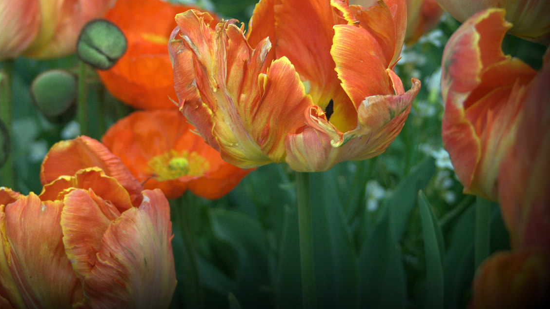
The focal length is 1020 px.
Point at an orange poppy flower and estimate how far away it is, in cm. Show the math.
Position in the image: (171, 155)
Opposite edges: (111, 127), (234, 186)
Span in the image = sqrt((234 - 111)^2 + (186 - 127)^2) = 136 px
Real span: about 5.4 cm
Depth = focal length * real span / span in the image = 1020 * 5.4 / 136 = 40.5 cm
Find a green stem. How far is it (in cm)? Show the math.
Position in the image: (7, 122)
Opposite edges: (7, 60), (10, 188)
Span in the image = sqrt((10 - 7)^2 + (188 - 60)^2) = 128 px
Real span: about 5.5 cm
Depth = focal length * real span / span in the image = 1020 * 5.5 / 128 = 43.8 cm
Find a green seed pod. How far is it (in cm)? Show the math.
Position in the image: (55, 95)
Opposite edges: (47, 71), (64, 122)
Span in the image = sqrt((64 - 47)^2 + (122 - 71)^2) = 54 px
Real span: about 2.2 cm
Depth = focal length * real span / span in the image = 1020 * 2.2 / 54 = 41.6 cm
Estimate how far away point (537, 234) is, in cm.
27.3
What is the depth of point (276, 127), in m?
0.327
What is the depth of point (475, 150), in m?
0.305
